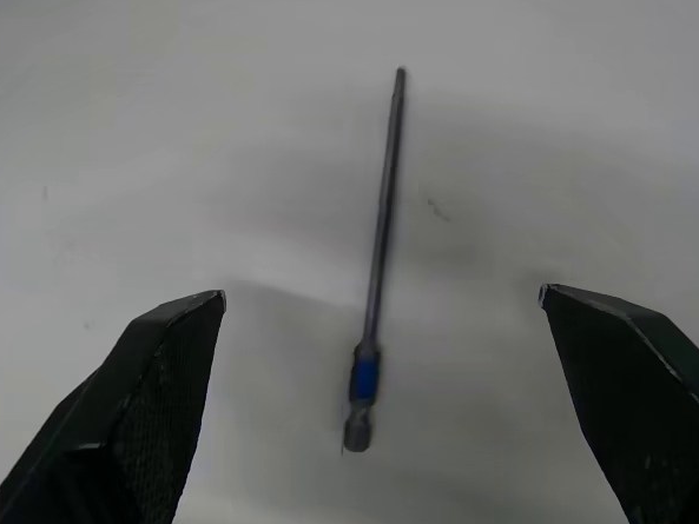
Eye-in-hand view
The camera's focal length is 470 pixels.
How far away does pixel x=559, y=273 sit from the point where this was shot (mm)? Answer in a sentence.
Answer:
Pixel x=559, y=273 appears at a camera distance of 123 millimeters.
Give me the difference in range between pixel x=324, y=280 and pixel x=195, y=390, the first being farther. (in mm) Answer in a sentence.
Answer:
From the camera, pixel x=324, y=280 is more distant than pixel x=195, y=390 by 38 millimeters.
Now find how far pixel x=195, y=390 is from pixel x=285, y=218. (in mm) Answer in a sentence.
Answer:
The distance from pixel x=285, y=218 to pixel x=195, y=390 is 54 millimeters.
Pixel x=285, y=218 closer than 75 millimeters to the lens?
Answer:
No.
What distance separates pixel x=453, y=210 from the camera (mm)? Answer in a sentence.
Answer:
Looking through the camera, pixel x=453, y=210 is about 124 millimeters away.
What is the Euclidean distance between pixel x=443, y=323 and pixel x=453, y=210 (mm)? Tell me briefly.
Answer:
Straight-line distance, pixel x=443, y=323 to pixel x=453, y=210: 30 millimeters.
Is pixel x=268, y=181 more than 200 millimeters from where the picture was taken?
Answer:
No.
